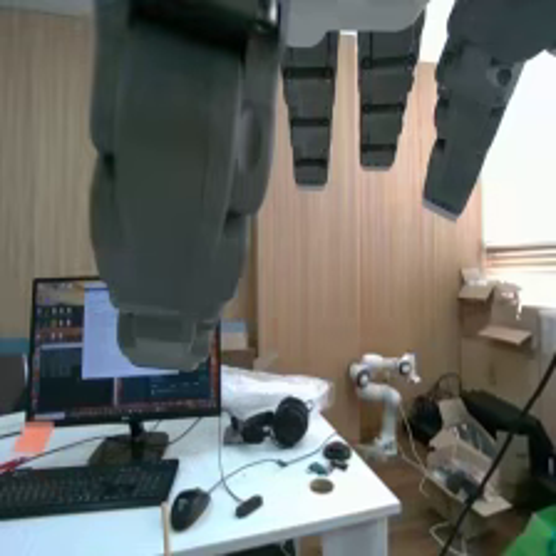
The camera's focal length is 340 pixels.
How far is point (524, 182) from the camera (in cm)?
286.3
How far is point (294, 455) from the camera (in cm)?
96.7
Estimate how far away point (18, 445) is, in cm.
88.5
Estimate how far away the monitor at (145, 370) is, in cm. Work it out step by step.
Actual span ≈ 53.0 cm
Edge pixels: (32, 367), (220, 373)
Span in pixels = sqrt((220 - 32)^2 + (373 - 367)^2) = 188 px
Distance = focal length * actual span / span in pixels = 340 * 53.0 / 188 = 95.9 cm
